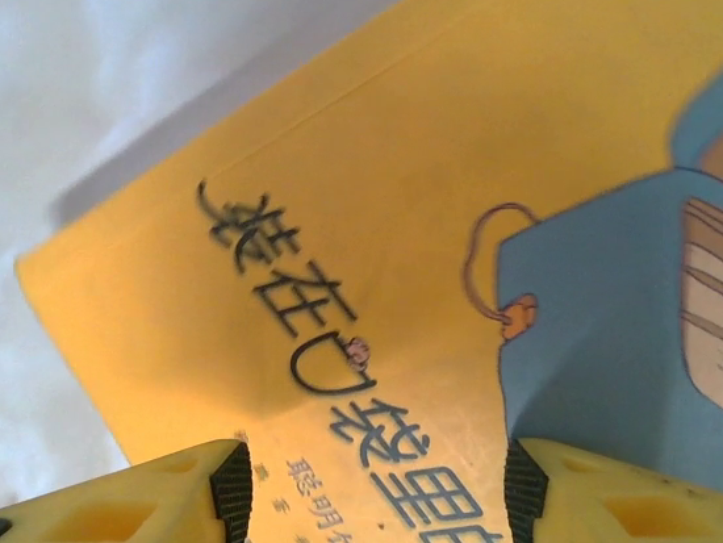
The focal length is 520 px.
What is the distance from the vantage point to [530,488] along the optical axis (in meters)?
0.080

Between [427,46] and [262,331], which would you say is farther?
[262,331]

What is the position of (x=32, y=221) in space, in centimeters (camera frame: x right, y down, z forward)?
(-7.9, -1.2, 12.5)

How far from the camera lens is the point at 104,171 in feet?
0.381

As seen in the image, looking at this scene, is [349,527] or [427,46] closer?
[427,46]

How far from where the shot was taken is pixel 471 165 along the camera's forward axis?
8.3 centimetres

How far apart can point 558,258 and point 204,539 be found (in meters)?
0.067

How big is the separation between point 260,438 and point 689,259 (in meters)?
0.085

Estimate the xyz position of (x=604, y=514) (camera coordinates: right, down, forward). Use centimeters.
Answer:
(3.1, 3.1, 6.4)

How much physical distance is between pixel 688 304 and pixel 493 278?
30 mm

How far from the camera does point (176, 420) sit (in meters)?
0.113

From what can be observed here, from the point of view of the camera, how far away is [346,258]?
0.304ft

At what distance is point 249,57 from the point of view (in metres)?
0.100

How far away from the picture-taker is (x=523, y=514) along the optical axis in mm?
84

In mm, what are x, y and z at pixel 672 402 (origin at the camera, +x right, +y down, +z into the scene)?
(52, 22, 84)

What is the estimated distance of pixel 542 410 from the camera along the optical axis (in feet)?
0.295

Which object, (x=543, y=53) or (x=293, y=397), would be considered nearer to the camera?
(x=543, y=53)

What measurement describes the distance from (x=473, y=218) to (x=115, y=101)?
8.1cm

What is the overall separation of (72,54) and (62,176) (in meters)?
0.027

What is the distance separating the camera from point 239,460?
0.289 feet

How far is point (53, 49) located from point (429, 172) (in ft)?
0.288
